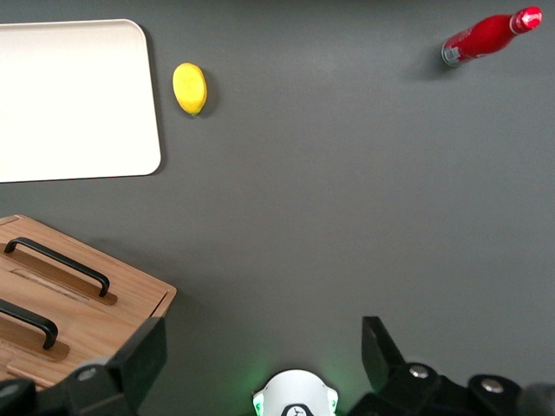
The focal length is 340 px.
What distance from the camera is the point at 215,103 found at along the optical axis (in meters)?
0.613

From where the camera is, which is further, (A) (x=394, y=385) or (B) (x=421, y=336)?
(B) (x=421, y=336)

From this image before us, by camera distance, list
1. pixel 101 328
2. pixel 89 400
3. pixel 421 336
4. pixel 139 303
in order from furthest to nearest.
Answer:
1. pixel 421 336
2. pixel 139 303
3. pixel 101 328
4. pixel 89 400

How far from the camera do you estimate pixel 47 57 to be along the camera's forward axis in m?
0.584

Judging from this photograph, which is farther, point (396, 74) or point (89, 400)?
point (396, 74)

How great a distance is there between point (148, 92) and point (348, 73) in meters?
0.364

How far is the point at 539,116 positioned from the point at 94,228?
896 millimetres

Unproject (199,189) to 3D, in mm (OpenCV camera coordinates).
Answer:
(-158, -37, 648)

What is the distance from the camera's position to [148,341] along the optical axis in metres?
0.123

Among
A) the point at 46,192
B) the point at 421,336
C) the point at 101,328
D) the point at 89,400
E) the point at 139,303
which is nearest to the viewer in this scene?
the point at 89,400

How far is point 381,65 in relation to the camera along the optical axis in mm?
606

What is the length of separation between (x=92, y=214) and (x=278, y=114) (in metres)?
0.412

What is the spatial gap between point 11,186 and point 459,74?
871mm

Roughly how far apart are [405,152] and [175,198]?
45.4 cm

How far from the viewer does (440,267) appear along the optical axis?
69.9 cm

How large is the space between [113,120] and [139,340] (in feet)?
1.951

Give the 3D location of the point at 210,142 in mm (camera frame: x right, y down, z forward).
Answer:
(-134, -124, 628)

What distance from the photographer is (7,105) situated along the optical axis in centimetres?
59.9

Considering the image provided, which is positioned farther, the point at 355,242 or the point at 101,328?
the point at 355,242

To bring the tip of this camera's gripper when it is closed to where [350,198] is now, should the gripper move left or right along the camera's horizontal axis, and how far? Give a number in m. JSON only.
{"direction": "right", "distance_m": 0.146}

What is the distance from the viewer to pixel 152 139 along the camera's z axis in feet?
2.041

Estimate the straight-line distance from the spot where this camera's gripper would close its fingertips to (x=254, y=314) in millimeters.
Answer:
582

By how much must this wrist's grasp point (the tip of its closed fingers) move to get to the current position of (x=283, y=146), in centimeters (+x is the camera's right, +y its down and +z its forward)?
(1.3, -17.0, 47.9)

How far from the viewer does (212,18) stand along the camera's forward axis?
582 mm

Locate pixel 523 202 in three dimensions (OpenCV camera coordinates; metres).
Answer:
(0.492, -0.012, 0.673)

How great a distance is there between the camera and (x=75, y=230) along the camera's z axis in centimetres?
65.9

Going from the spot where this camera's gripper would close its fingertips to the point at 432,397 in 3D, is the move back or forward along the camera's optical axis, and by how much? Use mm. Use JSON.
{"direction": "back", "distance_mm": 68}
